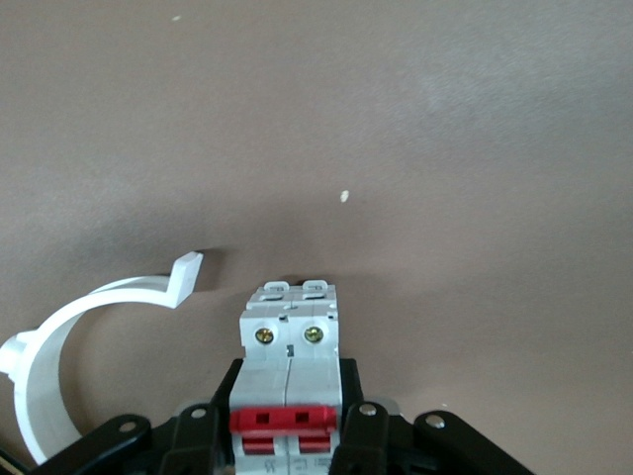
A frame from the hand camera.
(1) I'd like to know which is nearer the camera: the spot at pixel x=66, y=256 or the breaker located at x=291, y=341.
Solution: It looks like the breaker located at x=291, y=341 is nearer.
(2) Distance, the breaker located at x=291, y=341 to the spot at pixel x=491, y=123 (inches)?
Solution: Approximately 5 in.
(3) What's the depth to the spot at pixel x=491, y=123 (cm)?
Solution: 16 cm, roughly.
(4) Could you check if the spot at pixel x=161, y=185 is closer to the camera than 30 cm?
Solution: Yes
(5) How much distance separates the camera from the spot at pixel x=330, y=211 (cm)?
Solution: It's about 17 cm away.
